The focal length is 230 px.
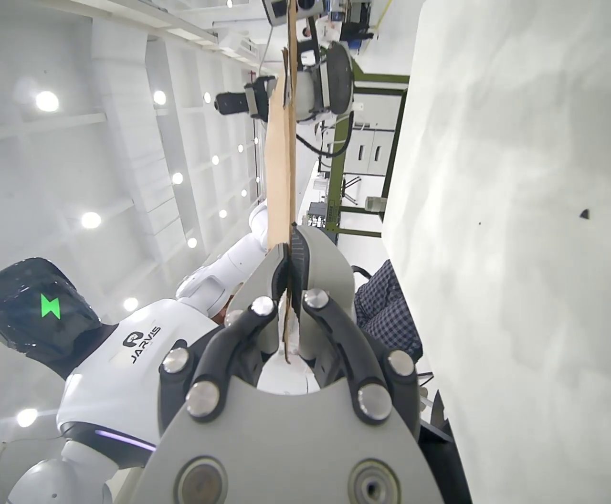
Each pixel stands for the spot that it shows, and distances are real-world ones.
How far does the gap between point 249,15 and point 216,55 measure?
55.21 inches

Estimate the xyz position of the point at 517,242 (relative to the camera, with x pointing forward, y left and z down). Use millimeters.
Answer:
(210, -209, 0)

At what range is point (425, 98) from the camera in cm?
42.6

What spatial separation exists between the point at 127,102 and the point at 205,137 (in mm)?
1672

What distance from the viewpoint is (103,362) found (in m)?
0.356

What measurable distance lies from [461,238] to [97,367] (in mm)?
610

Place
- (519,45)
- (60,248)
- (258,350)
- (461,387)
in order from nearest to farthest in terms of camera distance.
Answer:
(258,350) → (519,45) → (461,387) → (60,248)

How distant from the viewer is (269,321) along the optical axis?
0.083 meters

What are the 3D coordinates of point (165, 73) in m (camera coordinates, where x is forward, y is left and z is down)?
(4.027, 2.623, -3.194)

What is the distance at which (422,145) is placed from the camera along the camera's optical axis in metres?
0.438

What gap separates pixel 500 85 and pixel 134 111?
17.171 feet

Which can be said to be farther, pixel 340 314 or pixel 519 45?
pixel 519 45

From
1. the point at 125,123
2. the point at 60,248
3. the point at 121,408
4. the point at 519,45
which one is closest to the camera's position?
the point at 519,45

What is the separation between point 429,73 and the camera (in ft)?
1.324

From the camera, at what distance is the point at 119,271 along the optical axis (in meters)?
4.158

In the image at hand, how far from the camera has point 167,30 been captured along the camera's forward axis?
141.11 inches

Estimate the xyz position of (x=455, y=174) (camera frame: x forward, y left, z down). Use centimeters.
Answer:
(32.4, -22.2, -10.0)

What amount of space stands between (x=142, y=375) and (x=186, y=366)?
1.324ft

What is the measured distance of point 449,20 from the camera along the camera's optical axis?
323mm

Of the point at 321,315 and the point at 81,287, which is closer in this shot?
the point at 321,315

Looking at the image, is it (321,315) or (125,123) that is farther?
(125,123)

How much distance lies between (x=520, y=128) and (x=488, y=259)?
14.0 centimetres

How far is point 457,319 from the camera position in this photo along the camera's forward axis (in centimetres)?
30.3
